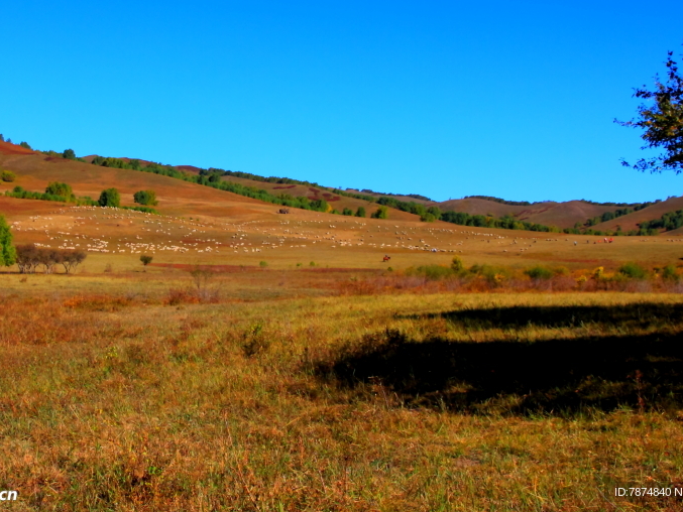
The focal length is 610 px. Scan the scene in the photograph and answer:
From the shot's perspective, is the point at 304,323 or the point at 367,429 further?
the point at 304,323

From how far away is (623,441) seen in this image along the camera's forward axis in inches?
235

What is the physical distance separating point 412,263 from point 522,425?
7101 centimetres

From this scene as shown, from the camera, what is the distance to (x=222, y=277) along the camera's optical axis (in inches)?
1990

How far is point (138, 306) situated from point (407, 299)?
464 inches

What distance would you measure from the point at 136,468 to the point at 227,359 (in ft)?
21.2

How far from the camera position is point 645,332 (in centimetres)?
1110

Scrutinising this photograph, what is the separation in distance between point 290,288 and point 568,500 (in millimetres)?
36165

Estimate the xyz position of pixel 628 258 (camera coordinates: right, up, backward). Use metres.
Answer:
(34.63, -0.31, -74.56)

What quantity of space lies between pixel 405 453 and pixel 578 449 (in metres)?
1.64

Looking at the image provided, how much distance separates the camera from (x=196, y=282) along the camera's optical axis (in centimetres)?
4130

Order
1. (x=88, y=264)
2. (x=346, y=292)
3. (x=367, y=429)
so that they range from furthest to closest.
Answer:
(x=88, y=264) → (x=346, y=292) → (x=367, y=429)

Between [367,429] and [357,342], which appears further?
[357,342]

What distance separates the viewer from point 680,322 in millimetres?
12018

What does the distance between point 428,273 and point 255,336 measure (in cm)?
3384

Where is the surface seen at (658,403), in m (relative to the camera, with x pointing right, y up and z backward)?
(3.72, -1.74, -7.26)

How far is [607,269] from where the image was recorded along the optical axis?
2057 inches

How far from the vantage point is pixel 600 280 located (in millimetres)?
32433

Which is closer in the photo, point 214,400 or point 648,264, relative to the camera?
point 214,400

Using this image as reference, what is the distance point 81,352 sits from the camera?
42.2ft

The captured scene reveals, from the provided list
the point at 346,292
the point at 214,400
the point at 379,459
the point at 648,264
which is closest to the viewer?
the point at 379,459

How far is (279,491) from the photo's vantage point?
15.7 feet

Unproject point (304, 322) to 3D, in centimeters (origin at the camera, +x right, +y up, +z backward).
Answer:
(-104, -183, -1672)
